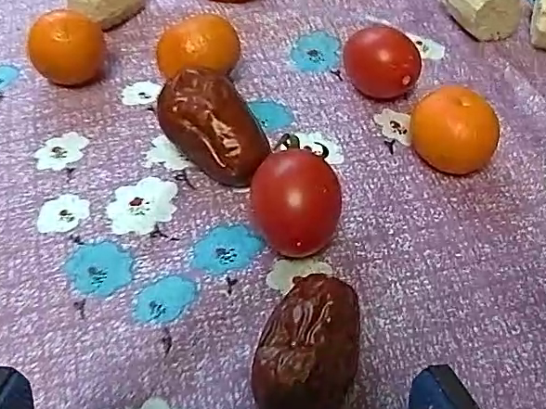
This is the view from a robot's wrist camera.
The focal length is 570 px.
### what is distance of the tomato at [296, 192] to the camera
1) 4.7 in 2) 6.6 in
2)

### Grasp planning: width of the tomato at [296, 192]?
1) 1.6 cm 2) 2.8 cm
2)

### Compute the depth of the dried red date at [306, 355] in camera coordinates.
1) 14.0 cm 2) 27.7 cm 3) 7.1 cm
1)

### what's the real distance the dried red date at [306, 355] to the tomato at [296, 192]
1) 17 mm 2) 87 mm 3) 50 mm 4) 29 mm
3)

